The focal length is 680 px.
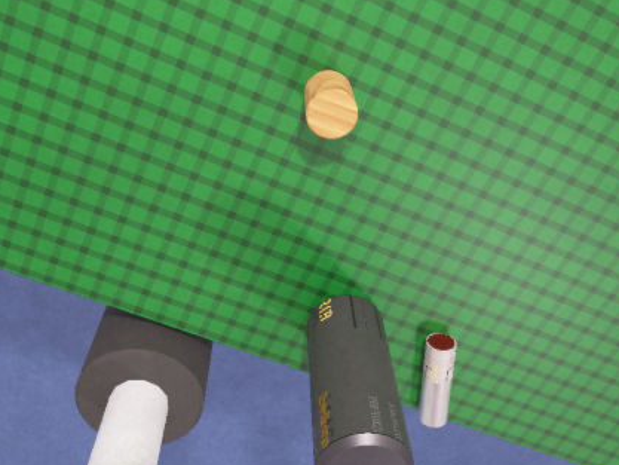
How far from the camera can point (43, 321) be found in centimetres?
123.0

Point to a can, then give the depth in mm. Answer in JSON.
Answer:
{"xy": [355, 404], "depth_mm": 368}

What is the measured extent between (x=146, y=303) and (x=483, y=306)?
0.760 feet

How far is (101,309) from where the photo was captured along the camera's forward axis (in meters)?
1.222

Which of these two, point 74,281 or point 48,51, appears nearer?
point 48,51

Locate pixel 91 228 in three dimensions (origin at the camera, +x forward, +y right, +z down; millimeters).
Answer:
(434, -139, -3)

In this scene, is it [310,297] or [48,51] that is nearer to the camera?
[48,51]

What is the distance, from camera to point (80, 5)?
368 mm

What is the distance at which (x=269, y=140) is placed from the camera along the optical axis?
1.344 ft

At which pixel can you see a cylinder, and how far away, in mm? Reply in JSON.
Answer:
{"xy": [330, 104], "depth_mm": 361}

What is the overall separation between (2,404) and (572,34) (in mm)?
1273

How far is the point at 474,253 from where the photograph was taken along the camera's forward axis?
17.84 inches

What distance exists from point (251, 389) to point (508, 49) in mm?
1045

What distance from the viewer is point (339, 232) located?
442mm

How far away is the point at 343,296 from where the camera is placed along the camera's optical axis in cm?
45.9

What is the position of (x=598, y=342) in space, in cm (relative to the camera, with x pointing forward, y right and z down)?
(49.3, 20.9, 7.9)

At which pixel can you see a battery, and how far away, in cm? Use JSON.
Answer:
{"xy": [437, 379], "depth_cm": 47.7}

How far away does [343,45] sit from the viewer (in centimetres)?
38.4

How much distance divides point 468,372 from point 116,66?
0.322 m
